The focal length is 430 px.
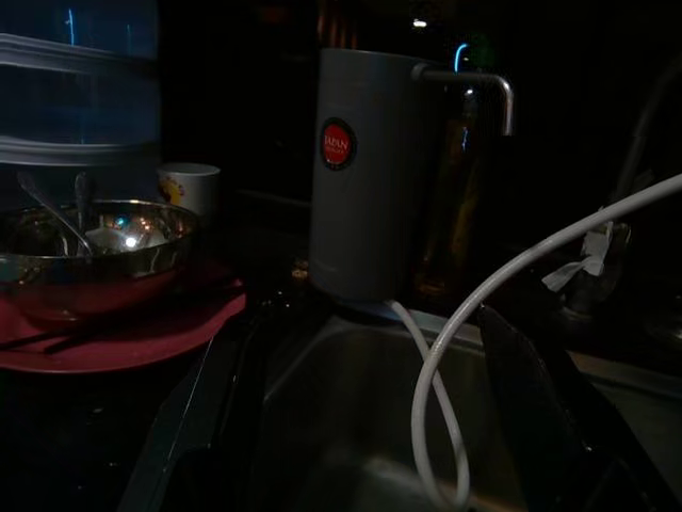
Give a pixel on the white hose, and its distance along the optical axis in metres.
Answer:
(453, 324), 0.341 metres

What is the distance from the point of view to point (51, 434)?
244 millimetres

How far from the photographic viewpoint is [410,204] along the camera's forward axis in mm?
420

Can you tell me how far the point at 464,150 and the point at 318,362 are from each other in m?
0.252

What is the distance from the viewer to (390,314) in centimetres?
46.6

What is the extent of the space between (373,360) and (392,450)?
0.360 feet

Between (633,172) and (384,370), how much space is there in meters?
0.307

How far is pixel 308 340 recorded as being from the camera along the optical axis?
0.415m

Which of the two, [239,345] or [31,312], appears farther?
[31,312]

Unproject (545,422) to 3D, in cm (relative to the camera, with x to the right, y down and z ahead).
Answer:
(3.6, 3.1, 7.5)

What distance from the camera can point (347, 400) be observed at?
0.451m

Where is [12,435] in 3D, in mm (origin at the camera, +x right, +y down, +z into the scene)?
(-186, 106, 240)

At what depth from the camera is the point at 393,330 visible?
17.96 inches

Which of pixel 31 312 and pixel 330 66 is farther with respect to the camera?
pixel 330 66

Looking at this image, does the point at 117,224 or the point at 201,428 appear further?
the point at 117,224

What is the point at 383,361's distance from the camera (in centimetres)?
45.3

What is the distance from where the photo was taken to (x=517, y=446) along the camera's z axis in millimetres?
83

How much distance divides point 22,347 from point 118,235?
0.409 feet
